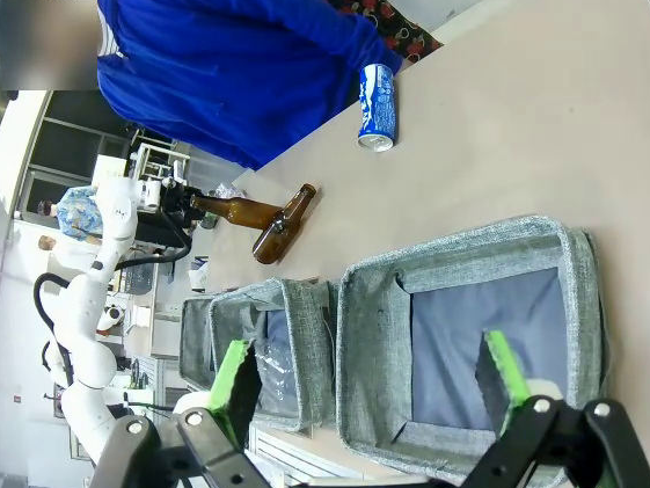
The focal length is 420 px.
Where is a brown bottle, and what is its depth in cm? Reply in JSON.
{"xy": [272, 245], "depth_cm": 78.8}
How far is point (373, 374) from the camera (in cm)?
49.5
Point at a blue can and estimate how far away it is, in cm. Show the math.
Pixel: (375, 78)
Opposite edges: (377, 64), (377, 151)
Size in the image = 151 - 64 = 87 px
Real size ~ 13.3 cm
Distance from the camera = focal length * real size / size in the image = 420 * 13.3 / 87 = 64.2 cm
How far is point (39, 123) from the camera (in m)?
4.691
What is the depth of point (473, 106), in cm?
49.4
